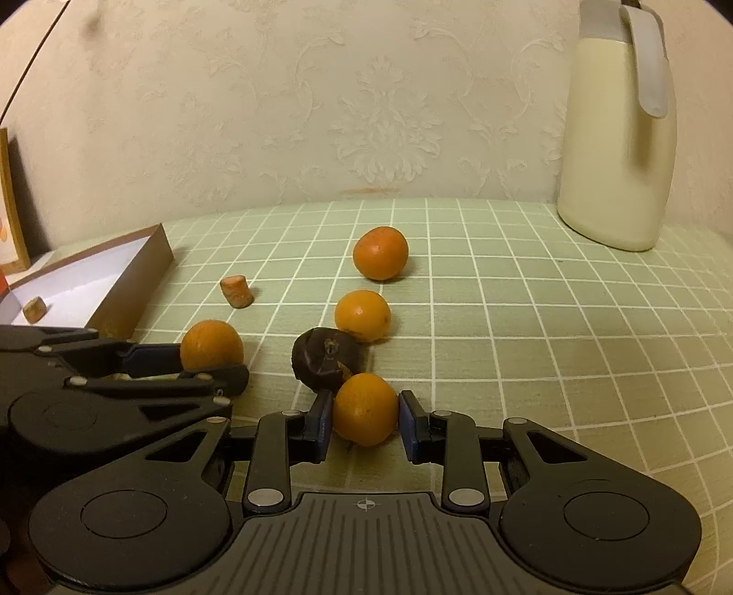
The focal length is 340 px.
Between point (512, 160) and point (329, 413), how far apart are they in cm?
39.7

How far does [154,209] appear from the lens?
18.59 inches

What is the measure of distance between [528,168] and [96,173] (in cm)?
69.8

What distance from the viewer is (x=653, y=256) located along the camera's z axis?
0.268 meters

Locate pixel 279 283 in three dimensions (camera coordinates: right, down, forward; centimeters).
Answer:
(-7.3, -2.7, 28.1)

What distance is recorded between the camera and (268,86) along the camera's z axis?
0.350 meters

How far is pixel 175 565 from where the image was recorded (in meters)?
0.035

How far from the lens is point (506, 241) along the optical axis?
0.991ft

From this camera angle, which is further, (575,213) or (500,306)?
(575,213)

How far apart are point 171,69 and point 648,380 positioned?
0.619 m

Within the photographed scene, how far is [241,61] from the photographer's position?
32.7cm

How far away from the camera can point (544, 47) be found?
0.269m

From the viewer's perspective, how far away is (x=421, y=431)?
0.327 ft

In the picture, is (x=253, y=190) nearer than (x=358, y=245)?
No

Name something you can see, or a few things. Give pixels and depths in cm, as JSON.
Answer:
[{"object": "brown box", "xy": [138, 278], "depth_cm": 26.5}, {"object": "checked desk", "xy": [526, 347], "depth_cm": 19.7}]

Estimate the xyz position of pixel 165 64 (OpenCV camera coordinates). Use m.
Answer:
(-0.285, -0.356, 0.322)

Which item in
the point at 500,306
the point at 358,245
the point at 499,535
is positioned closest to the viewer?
the point at 499,535

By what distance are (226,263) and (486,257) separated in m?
0.249
